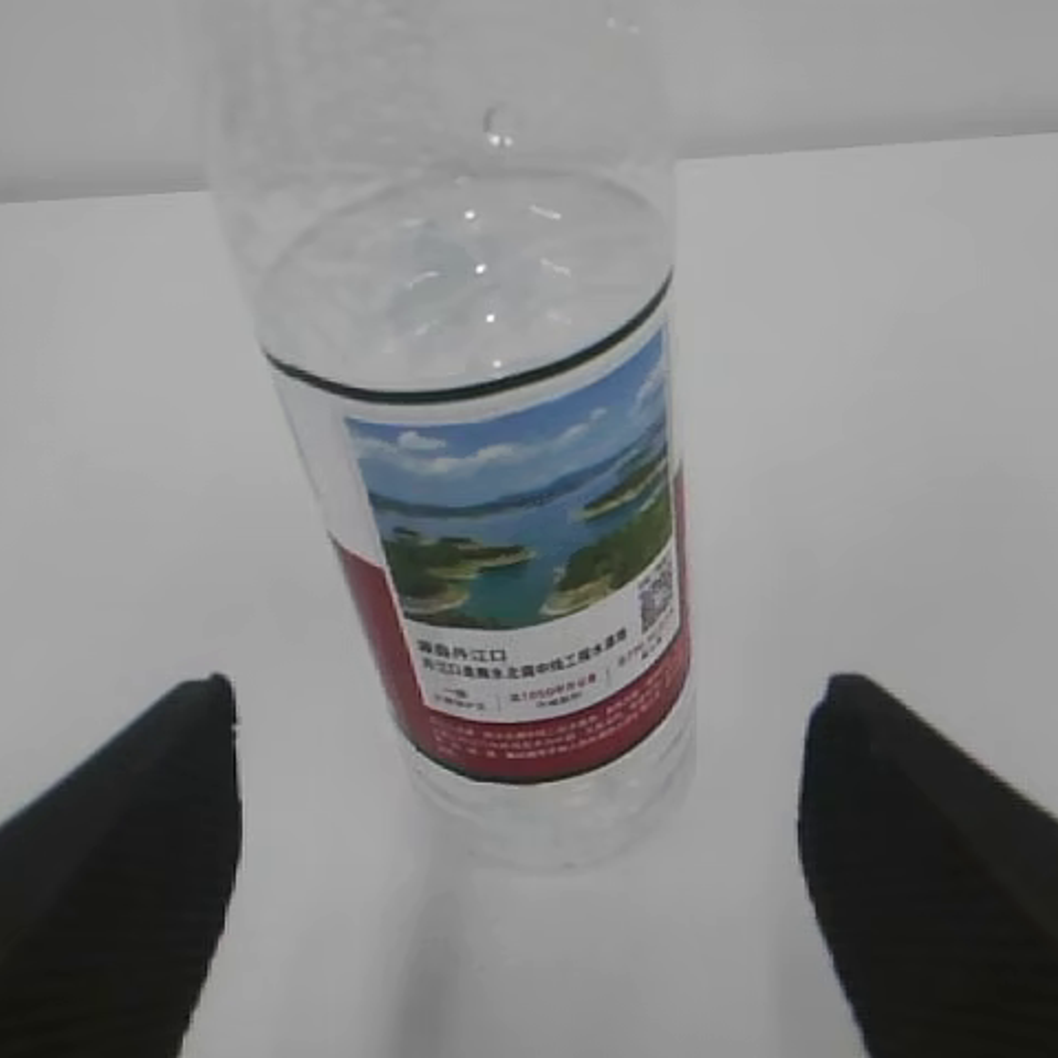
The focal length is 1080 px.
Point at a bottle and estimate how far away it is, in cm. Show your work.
Position in the image: (530, 660)
Edge pixels: (296, 436), (670, 421)
Apparent span = sqrt((670 - 296)^2 + (436 - 421)^2) = 374 px
Actual span: about 5.6 cm
Distance from the camera = focal length * actual span / apparent span = 1080 * 5.6 / 374 = 16.2 cm
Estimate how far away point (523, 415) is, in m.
0.145
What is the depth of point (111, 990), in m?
0.087
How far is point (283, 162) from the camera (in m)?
0.484
